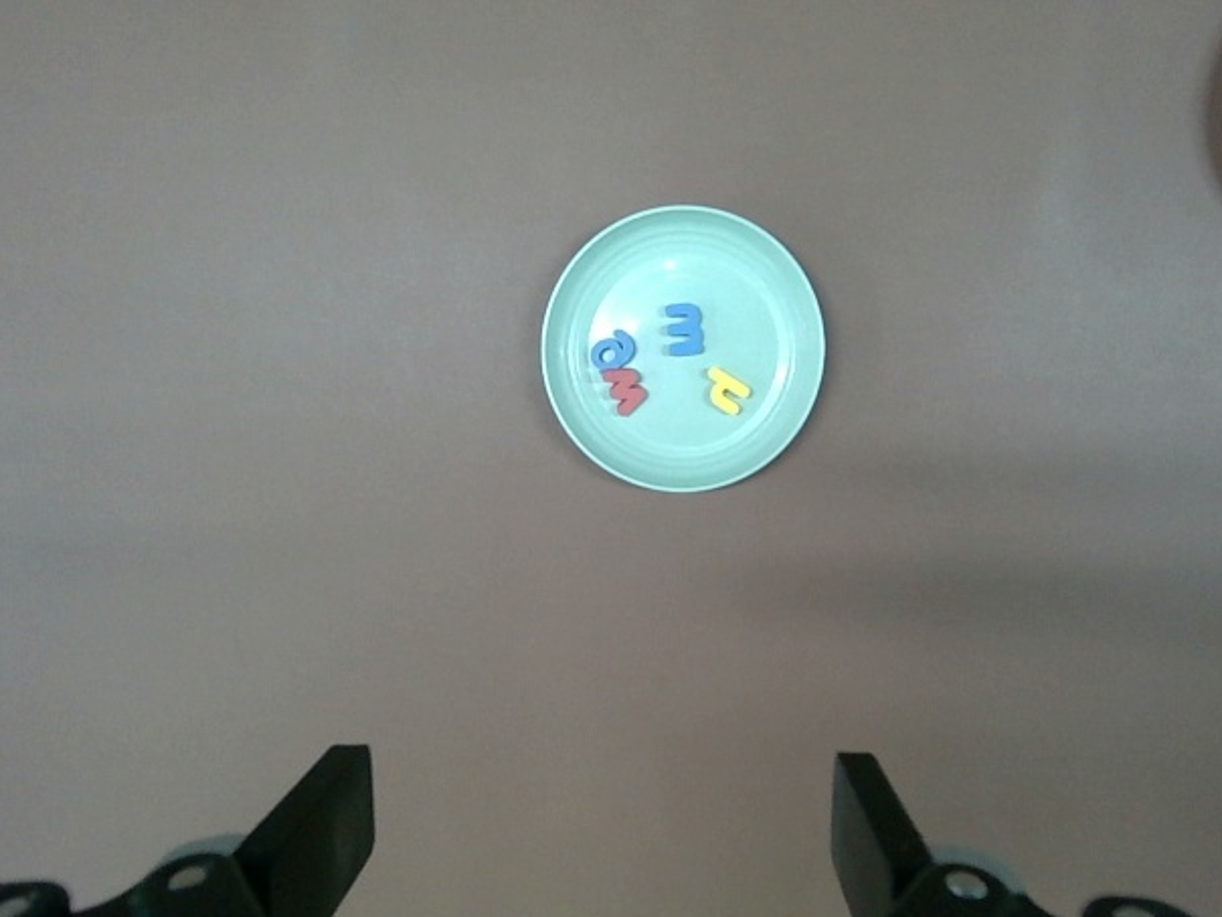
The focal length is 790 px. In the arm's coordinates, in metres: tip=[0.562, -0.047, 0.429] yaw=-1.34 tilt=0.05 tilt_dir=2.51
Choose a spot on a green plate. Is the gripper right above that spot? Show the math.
Green plate: at (684, 304)
Going straight down, the gripper lands at: (663, 506)
Gap right in the image ~ 0.018 m
Gap up in the image ~ 0.148 m
Image right, in the arm's axes = (cos(yaw), sin(yaw)) = (cos(-1.34), sin(-1.34)) = (0.229, -0.973)
Image up, in the arm's axes = (-sin(yaw), cos(yaw)) = (0.973, 0.229)
Move = gap right * image right + gap up * image up = 0.018 * (0.229, -0.973) + 0.148 * (0.973, 0.229) = (0.148, 0.016) m
New position = tip + move = (0.562, -0.047) + (0.148, 0.016) = (0.710, -0.031) m
Distance to move = sqrt(0.148**2 + 0.016**2) = 0.149 m
Lined up (within 0.02 m)? 0.149 >= 0.02, so no
